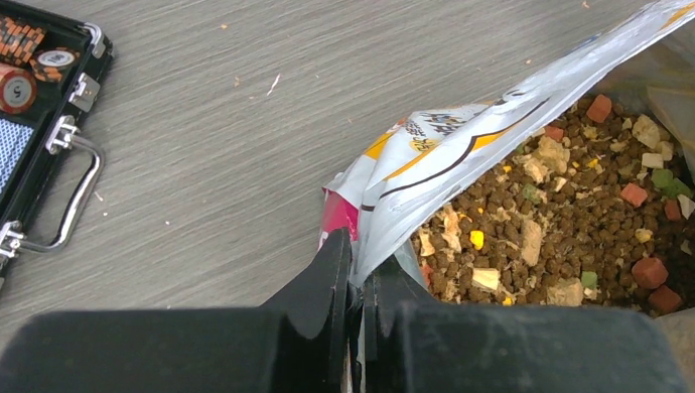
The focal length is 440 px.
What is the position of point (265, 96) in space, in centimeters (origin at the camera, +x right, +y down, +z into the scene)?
(-7.8, -9.5, 41.6)

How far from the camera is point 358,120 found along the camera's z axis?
1.349 feet

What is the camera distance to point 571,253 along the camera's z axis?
0.339 m

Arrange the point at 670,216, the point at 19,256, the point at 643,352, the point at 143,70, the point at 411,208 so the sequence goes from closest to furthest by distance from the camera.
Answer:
the point at 643,352 < the point at 411,208 < the point at 670,216 < the point at 19,256 < the point at 143,70

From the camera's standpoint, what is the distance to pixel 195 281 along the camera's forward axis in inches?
14.92

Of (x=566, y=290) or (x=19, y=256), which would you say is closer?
(x=566, y=290)

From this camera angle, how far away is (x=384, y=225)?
111 mm

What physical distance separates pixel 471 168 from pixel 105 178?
381 mm

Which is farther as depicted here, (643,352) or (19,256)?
(19,256)

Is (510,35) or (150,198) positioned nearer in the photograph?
(150,198)

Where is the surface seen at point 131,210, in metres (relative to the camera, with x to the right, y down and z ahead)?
(-0.191, 0.012, 0.392)

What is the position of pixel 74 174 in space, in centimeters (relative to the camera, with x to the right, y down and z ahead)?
(-24.6, -2.0, 39.7)

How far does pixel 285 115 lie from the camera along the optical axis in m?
0.412

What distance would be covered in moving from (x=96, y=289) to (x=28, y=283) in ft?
0.189

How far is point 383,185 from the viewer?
0.120m

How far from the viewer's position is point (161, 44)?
1.399ft

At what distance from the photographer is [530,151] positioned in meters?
0.363

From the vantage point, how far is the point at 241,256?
384 millimetres

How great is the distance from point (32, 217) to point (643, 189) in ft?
1.686

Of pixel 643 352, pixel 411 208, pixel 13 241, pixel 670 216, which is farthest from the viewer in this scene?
pixel 13 241

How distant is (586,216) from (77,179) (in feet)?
1.448

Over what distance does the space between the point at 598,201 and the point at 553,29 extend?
19.5cm

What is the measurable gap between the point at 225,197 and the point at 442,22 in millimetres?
274
